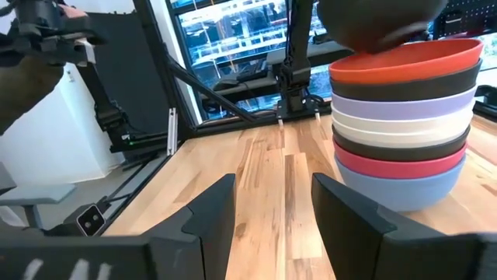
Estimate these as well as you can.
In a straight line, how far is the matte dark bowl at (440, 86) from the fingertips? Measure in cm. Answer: 20.4 centimetres in a straight line.
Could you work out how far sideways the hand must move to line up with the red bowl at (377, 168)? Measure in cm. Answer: Should be 12.2 centimetres to the right.
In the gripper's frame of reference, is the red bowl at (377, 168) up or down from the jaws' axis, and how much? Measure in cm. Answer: The up/down offset of the red bowl at (377, 168) from the tool axis, in the tool frame, is 6.7 centimetres down.
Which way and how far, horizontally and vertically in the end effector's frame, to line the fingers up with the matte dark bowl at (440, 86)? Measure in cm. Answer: It's 15.6 centimetres to the right and 2.2 centimetres up.
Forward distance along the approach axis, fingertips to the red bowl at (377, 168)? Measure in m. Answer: The red bowl at (377, 168) is 0.145 metres ahead.
